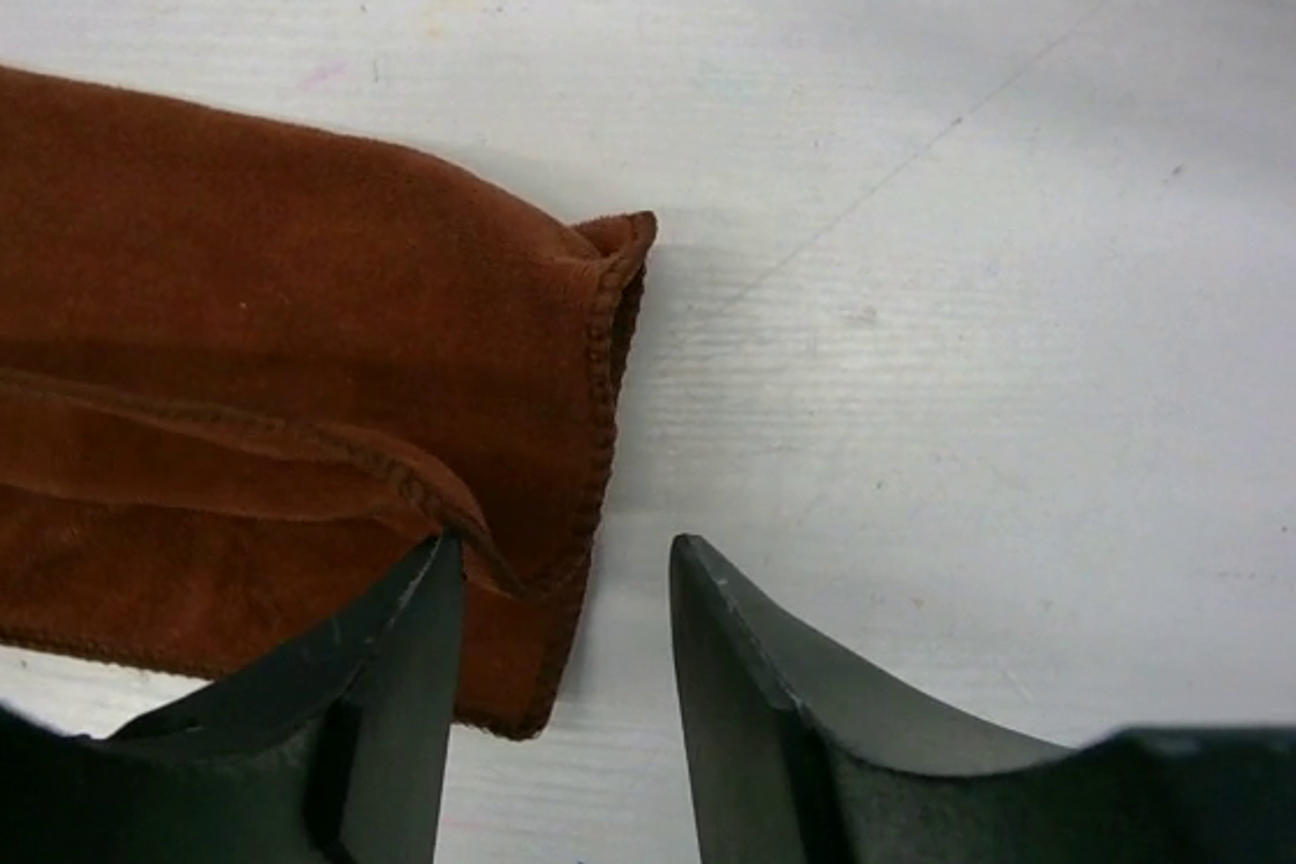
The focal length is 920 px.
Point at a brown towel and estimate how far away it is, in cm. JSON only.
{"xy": [165, 362], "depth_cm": 22.8}
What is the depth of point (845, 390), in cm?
21.1
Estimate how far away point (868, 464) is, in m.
0.209
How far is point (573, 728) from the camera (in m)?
0.216
